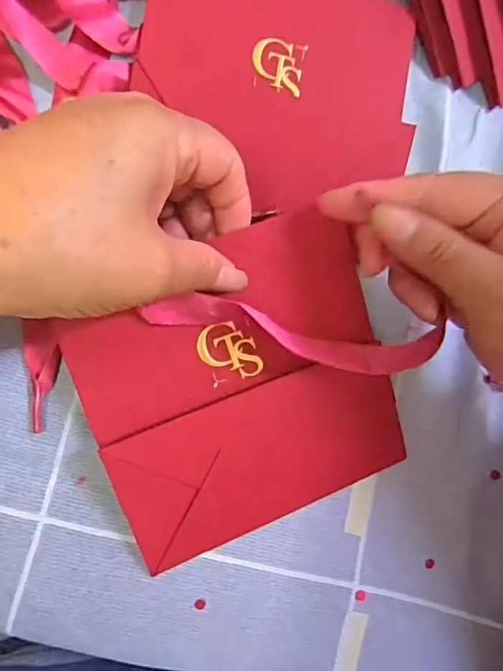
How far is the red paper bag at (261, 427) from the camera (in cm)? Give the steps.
Endpoints: (98, 453), (372, 333)
True size ≈ 14.1 cm
Size in pixels = √((372 - 98)² + (453 - 333)²) = 299 px
Focal length ≈ 480 px
Depth = focal length × true size / size in pixels = 480 × 14.1 / 299 = 22.6 cm
